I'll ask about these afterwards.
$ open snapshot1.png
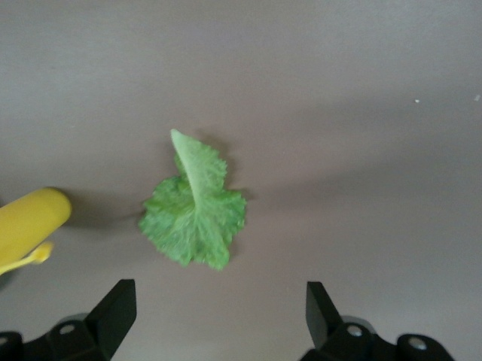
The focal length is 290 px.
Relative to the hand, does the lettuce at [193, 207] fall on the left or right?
left
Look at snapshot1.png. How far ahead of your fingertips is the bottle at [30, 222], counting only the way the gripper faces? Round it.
approx. 11 cm
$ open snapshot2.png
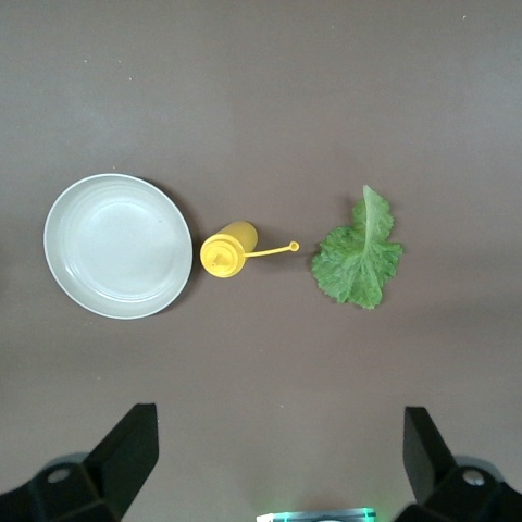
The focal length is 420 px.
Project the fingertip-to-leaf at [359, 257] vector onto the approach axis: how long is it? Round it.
approx. 41 cm
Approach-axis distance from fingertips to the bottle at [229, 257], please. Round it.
approx. 28 cm
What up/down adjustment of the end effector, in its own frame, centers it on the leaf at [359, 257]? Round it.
up 2 cm
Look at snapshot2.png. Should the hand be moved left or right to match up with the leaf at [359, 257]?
right
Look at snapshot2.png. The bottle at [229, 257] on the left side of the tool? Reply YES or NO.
YES
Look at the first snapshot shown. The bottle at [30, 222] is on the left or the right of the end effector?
left
